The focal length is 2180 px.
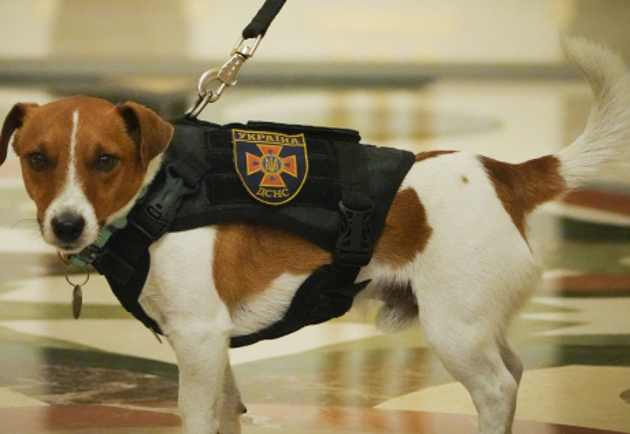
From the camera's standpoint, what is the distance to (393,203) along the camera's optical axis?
5.97 m

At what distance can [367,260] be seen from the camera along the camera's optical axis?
19.3ft

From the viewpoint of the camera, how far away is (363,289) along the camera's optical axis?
6104 mm

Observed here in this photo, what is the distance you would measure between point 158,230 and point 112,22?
783 inches

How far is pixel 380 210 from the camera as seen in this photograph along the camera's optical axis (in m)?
5.91

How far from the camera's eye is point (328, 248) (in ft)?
19.4

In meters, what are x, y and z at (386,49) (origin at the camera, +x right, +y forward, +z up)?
(0.81, 24.67, 1.89)

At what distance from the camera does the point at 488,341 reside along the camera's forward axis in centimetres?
590

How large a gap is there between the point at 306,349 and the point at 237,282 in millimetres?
3420

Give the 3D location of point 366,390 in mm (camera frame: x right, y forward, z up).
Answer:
(185, 7855, -626)

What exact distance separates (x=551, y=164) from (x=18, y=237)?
7980 mm

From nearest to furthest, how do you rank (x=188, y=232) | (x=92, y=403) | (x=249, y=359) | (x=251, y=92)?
1. (x=188, y=232)
2. (x=92, y=403)
3. (x=249, y=359)
4. (x=251, y=92)

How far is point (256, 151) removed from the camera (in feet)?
19.5

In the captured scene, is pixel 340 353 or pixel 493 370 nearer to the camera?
pixel 493 370

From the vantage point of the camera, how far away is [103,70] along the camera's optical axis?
24.6 meters

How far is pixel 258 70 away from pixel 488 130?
427 cm

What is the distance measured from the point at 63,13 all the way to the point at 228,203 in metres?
19.5

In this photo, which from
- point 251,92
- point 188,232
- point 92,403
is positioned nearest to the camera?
point 188,232

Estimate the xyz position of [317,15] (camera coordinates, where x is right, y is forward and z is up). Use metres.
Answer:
(0.02, 24.55, 2.27)

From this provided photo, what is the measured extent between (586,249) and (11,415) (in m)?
6.88

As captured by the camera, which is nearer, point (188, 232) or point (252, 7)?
point (188, 232)

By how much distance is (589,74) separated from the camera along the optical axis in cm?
632

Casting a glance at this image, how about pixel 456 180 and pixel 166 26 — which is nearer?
pixel 456 180
